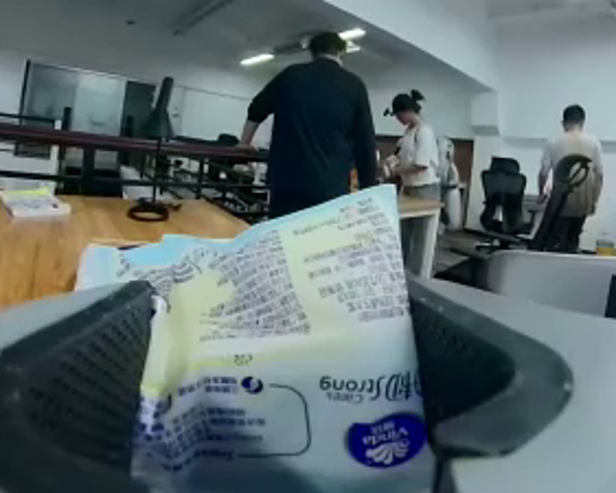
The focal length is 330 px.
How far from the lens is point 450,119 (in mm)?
4675

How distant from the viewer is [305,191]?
5.425 feet

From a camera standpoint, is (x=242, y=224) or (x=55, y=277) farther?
(x=242, y=224)

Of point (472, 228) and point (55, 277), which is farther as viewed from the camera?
point (472, 228)

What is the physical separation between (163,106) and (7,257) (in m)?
0.688

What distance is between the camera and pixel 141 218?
3.380 feet

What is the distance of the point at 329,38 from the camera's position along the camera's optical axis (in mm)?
1570

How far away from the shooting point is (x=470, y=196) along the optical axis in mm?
4759

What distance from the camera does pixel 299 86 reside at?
150.3 centimetres

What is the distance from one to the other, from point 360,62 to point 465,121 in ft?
7.394

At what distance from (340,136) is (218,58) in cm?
574.1

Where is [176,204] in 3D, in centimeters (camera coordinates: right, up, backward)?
(-51.6, 14.4, -125.2)

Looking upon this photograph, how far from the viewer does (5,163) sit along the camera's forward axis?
4.688 meters

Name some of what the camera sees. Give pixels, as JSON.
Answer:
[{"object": "packet", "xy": [281, 356]}]

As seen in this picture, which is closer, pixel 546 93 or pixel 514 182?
pixel 514 182

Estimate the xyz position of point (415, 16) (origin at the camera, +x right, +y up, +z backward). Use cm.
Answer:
(109.2, 205.8, -254.2)

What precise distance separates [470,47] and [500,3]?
40.83 inches

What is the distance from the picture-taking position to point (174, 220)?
1099 mm
